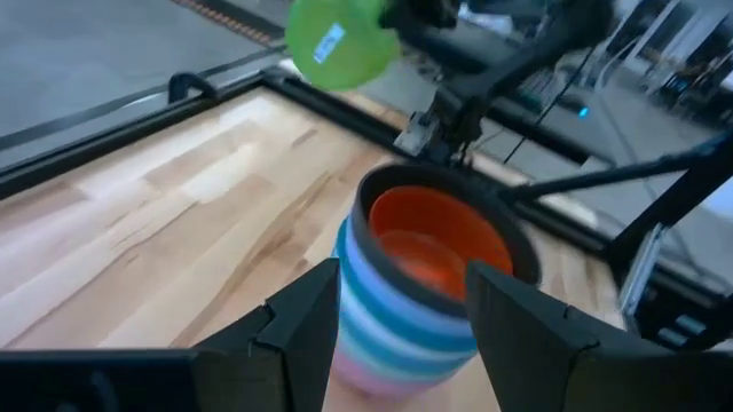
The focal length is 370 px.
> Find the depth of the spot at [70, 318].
Approximately 30.3 centimeters
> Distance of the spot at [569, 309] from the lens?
Approximately 7.3 centimeters
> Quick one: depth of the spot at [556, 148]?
Approximately 94.5 centimeters
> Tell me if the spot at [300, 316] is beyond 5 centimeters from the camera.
Yes
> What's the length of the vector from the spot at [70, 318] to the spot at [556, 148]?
Approximately 99.9 centimeters
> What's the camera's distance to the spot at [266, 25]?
Approximately 335.8 centimeters
